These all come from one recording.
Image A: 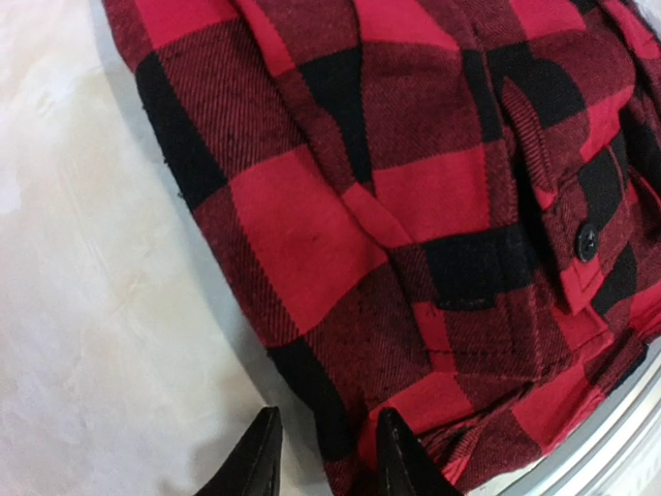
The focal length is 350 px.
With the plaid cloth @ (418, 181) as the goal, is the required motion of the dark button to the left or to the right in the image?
left
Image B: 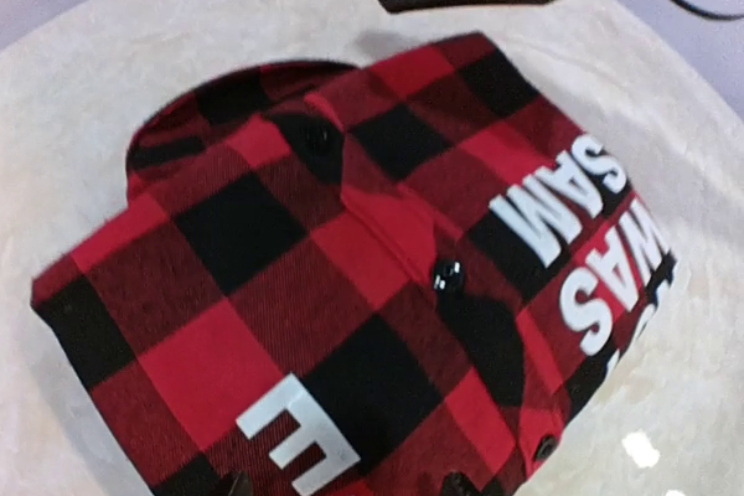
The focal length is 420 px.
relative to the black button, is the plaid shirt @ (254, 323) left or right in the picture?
left
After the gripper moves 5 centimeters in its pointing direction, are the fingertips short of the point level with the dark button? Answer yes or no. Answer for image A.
no
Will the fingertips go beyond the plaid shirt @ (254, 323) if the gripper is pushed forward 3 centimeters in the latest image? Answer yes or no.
no
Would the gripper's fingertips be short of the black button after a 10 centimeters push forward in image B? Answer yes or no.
no
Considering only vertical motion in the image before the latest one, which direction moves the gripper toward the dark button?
up
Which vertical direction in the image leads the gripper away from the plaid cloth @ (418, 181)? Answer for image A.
down
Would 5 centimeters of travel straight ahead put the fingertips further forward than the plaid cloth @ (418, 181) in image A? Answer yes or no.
yes
